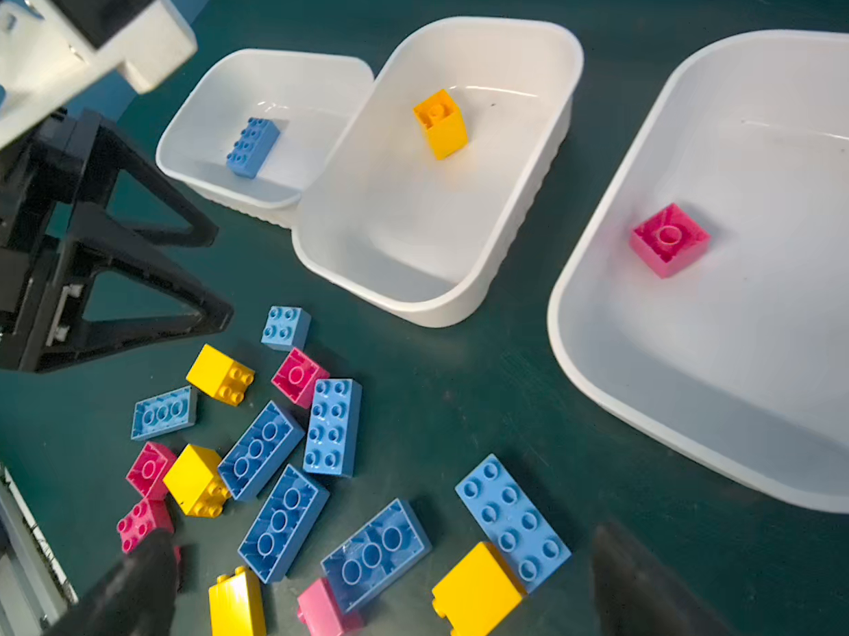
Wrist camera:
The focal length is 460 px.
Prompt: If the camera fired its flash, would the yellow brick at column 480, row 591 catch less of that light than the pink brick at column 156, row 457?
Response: no

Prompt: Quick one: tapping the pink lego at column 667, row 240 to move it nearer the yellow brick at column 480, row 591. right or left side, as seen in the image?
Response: right

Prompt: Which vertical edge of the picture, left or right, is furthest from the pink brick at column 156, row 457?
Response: right

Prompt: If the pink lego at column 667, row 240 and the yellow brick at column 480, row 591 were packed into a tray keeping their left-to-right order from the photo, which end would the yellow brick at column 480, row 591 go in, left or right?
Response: left

